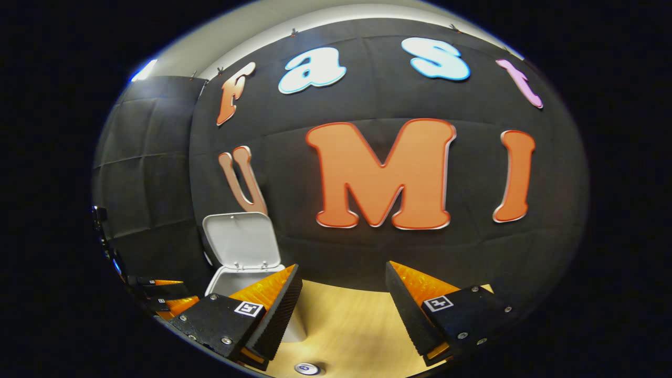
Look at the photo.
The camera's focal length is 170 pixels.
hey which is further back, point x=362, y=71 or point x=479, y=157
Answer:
Point x=362, y=71
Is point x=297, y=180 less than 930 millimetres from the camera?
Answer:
Yep
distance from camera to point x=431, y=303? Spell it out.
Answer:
Sixty-two millimetres
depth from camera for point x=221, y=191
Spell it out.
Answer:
Six hundred sixty millimetres
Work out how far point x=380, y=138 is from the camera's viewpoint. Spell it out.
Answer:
Four hundred millimetres
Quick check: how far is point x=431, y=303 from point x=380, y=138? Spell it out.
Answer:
Four hundred eleven millimetres
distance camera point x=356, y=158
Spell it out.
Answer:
Four hundred thirty millimetres
